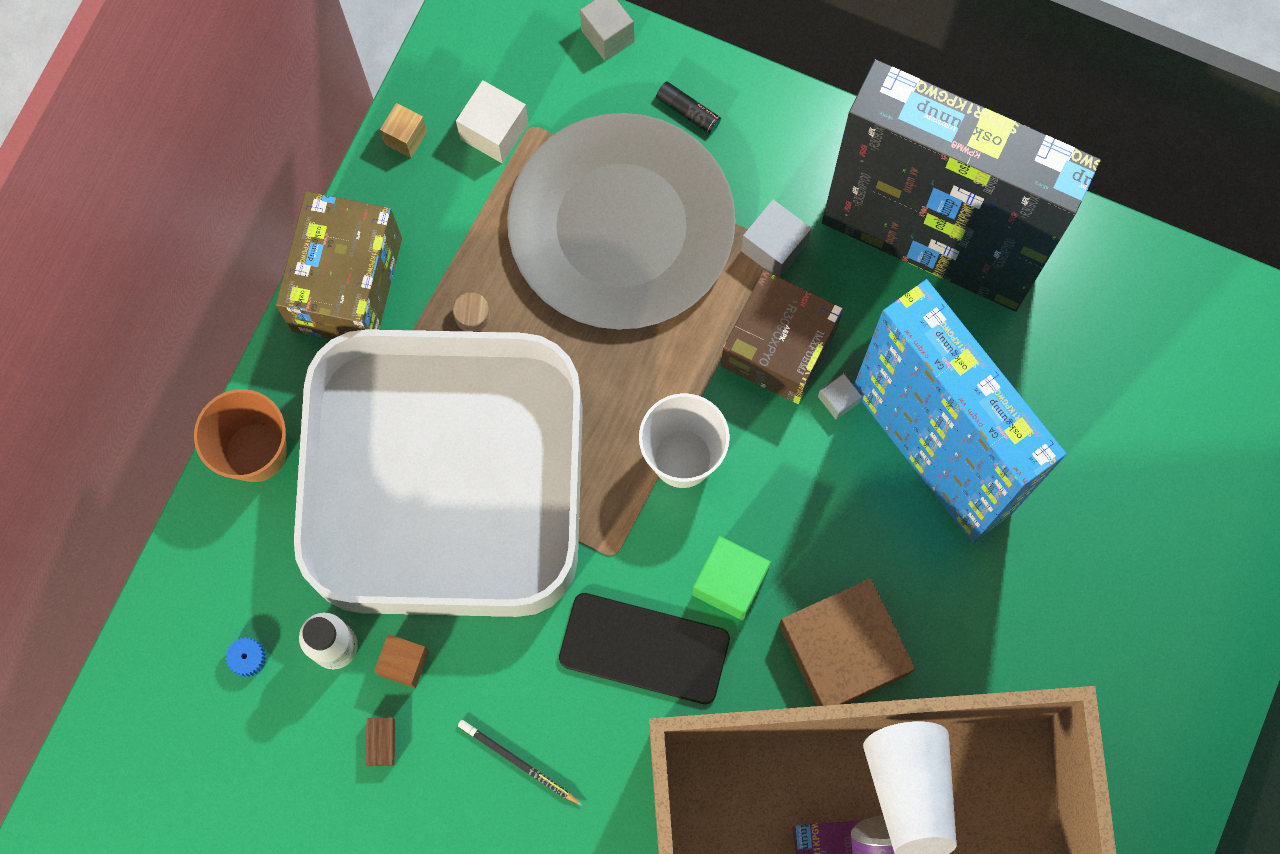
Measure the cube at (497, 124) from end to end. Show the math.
Actual size ≈ 6.3 cm
Endpoints: (465, 106), (519, 137)
Size in pixels = √((519 − 465)² + (137 − 106)²) = 62 px
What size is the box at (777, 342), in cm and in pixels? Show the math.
Actual size ≈ 10.5 cm
Endpoints: (757, 383), (804, 289)
Size in pixels = √((804 − 757)² + (383 − 289)²) = 105 px
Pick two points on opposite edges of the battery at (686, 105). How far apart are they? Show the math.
Actual size ≈ 7.1 cm
Endpoints: (660, 88), (716, 126)
Size in pixels = √((716 − 660)² + (126 − 88)²) = 68 px
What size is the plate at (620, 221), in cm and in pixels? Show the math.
Actual size ≈ 23.3 cm
Endpoints: (507, 221), (734, 221)
Size in pixels = 734 − 507 = 227 px
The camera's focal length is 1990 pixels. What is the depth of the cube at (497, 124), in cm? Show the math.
Depth = focal length × actual size ÷ size in pixels = 1990 × 6.3 ÷ 62 = 202.2 cm
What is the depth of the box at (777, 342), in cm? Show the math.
Depth = focal length × actual size ÷ size in pixels = 1990 × 10.5 ÷ 105 = 199.0 cm
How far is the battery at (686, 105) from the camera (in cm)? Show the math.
Depth = focal length × actual size ÷ size in pixels = 1990 × 7.1 ÷ 68 = 207.8 cm
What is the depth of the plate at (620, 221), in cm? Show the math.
Depth = focal length × actual size ÷ size in pixels = 1990 × 23.3 ÷ 227 = 204.3 cm
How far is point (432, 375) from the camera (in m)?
2.025
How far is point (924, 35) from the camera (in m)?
2.149
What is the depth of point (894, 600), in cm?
197.4
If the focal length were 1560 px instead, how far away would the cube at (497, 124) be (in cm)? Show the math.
Depth = focal length × actual size ÷ size in pixels = 1560 × 6.3 ÷ 62 = 158.5 cm
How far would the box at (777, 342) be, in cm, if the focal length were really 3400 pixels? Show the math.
Depth = focal length × actual size ÷ size in pixels = 3400 × 10.5 ÷ 105 = 340.0 cm
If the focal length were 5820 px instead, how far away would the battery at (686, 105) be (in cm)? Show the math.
Depth = focal length × actual size ÷ size in pixels = 5820 × 7.1 ÷ 68 = 607.7 cm
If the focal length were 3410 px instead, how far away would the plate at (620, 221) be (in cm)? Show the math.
Depth = focal length × actual size ÷ size in pixels = 3410 × 23.3 ÷ 227 = 350.0 cm
